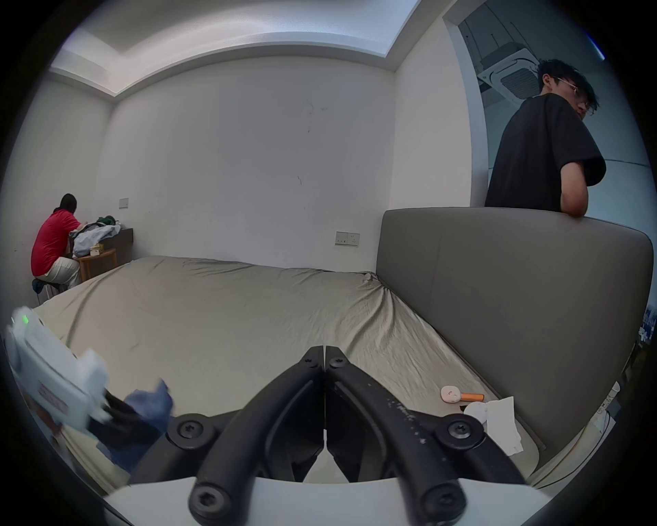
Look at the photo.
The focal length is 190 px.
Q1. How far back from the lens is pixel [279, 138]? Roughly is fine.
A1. 122 cm

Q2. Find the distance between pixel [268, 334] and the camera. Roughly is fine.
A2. 61 cm

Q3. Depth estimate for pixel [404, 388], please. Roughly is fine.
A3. 42 cm

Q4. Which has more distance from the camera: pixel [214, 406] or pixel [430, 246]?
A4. pixel [430, 246]

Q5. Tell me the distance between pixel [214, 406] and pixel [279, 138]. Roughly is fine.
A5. 154 cm

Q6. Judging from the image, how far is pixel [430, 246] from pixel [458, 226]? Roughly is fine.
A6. 19 cm

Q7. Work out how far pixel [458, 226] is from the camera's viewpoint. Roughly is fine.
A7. 59 cm

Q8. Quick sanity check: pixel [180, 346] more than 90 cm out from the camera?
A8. no

